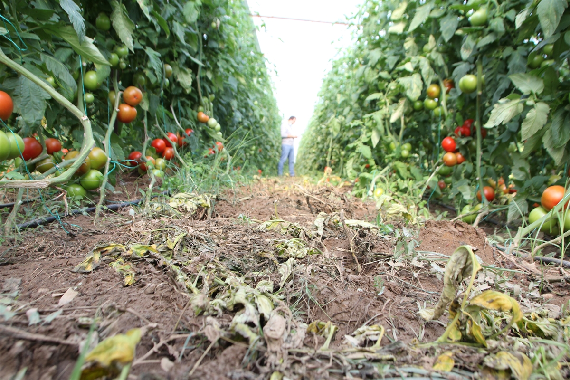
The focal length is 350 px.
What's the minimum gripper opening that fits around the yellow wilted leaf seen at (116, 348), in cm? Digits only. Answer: 3.7
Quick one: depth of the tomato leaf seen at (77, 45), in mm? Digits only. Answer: 986
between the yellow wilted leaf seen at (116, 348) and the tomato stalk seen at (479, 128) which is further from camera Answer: tomato stalk
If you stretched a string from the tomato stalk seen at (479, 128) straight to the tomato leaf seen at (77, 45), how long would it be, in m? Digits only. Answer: 1.481
